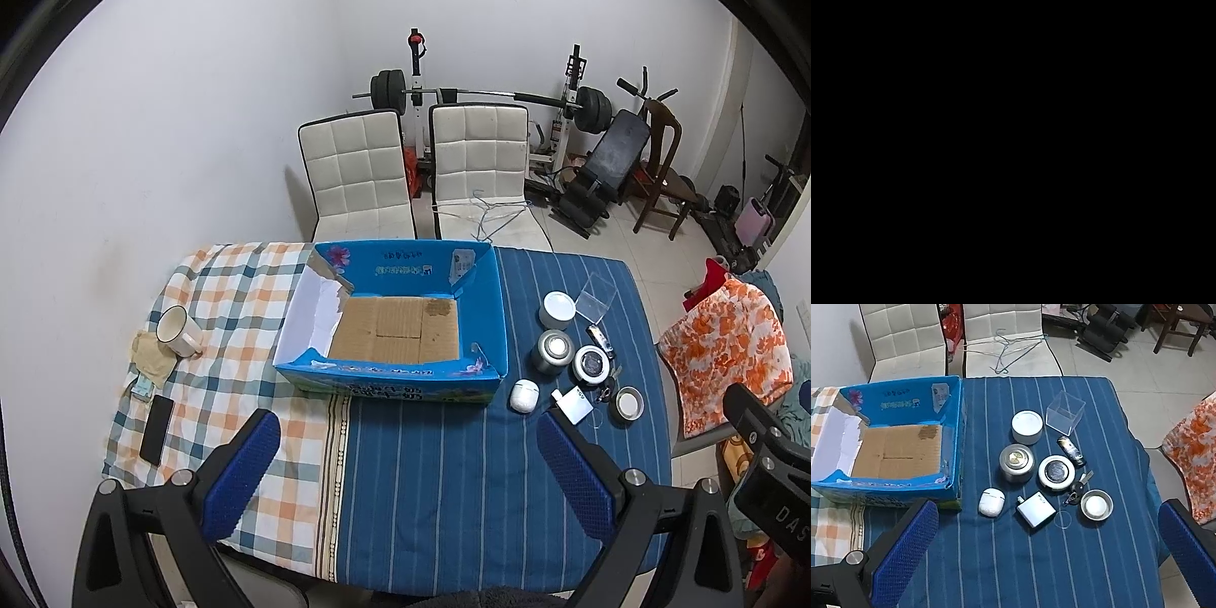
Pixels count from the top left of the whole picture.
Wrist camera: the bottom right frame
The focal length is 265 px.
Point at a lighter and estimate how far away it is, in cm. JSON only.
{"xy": [1070, 450], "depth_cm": 57.7}
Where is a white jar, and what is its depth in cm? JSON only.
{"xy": [1026, 426], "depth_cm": 57.3}
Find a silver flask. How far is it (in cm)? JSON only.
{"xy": [1036, 511], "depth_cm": 47.5}
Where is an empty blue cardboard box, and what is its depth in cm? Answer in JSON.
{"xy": [849, 489], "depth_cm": 37.6}
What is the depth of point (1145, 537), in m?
0.478
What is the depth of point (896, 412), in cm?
56.4
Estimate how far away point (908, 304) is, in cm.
102.8
